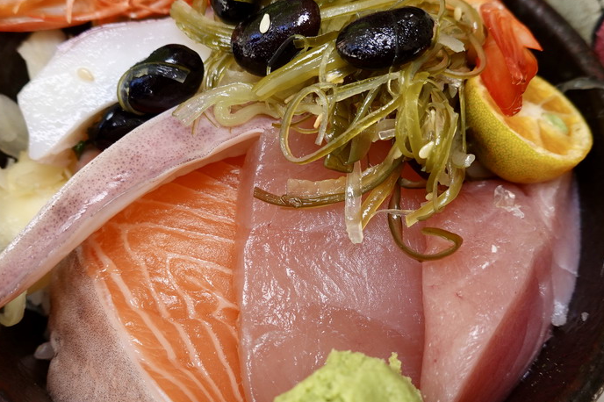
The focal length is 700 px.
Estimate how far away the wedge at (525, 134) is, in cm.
14.3
